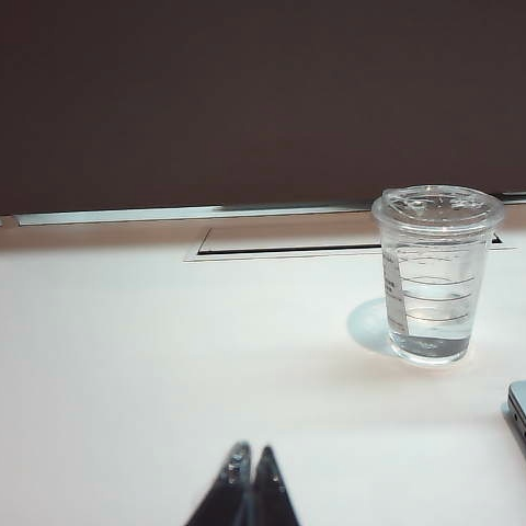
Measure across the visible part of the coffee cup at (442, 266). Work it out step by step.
True size ≈ 14.2 cm
Opposite edges: (435, 185), (452, 361)
Apparent size = √((452 − 435)² + (361 − 185)²) = 177 px
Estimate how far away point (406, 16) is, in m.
0.631
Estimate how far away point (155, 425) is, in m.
0.361
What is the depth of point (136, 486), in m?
0.311
